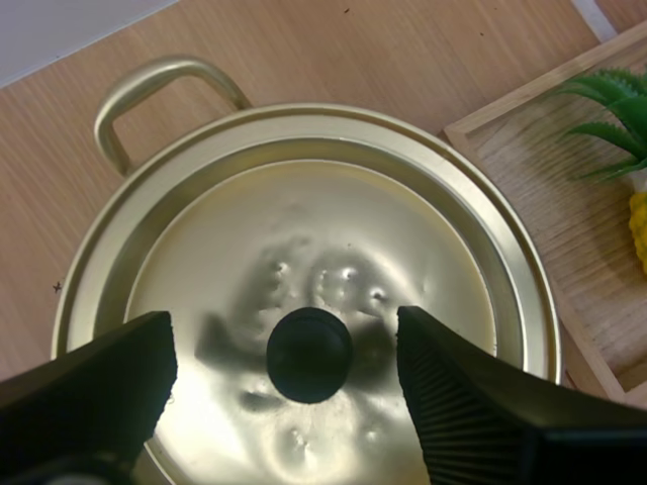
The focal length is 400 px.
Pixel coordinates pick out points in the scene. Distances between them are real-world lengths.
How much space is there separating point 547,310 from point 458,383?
0.264ft

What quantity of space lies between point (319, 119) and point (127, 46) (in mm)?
161

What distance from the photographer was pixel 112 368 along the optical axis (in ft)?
0.29

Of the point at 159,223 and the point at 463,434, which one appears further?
the point at 159,223

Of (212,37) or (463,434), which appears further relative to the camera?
(212,37)

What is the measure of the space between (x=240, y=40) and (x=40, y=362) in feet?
0.68

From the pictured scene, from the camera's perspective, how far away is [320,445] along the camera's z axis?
128mm

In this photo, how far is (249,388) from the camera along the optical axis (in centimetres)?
12.9

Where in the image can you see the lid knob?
[310, 354]

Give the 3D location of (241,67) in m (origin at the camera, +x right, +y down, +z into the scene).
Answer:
(-0.052, -0.102, 0.228)

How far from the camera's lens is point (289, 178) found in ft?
0.47

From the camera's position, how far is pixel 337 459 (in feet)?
0.42

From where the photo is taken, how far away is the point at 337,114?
0.14m

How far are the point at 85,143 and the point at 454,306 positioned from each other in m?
0.21

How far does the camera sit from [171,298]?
5.32 inches

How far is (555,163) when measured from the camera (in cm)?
21.4

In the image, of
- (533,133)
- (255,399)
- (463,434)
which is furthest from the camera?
(533,133)

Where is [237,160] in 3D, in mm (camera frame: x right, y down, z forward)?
(-33, -29, 141)
